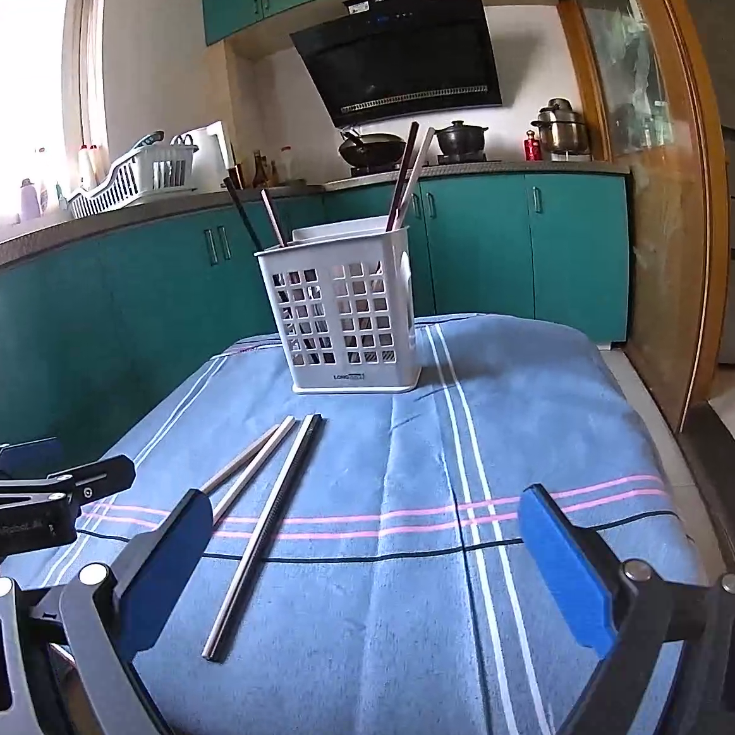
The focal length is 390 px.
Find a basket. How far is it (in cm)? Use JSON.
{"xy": [340, 285], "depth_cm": 35.0}
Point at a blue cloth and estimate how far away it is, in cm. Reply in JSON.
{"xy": [403, 650], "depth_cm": 15.3}
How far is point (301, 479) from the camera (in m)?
0.288
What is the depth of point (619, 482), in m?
0.219
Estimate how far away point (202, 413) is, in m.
0.412
